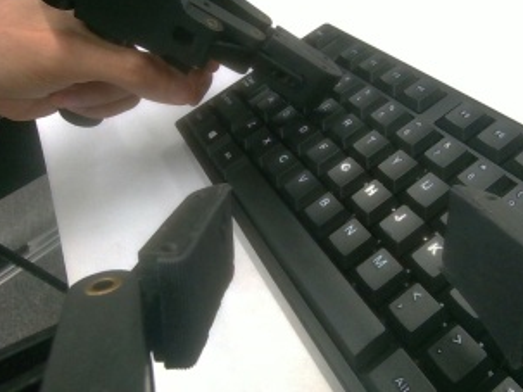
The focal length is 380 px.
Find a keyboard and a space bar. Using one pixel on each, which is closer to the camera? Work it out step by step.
Keyboard: at (342, 171), depth ≈ 17.5 cm
Space bar: at (352, 325), depth ≈ 13.3 cm
Depths: 13.3 < 17.5
Closer: space bar
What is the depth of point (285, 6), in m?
0.340
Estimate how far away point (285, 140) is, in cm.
20.4
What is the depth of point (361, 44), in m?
0.237
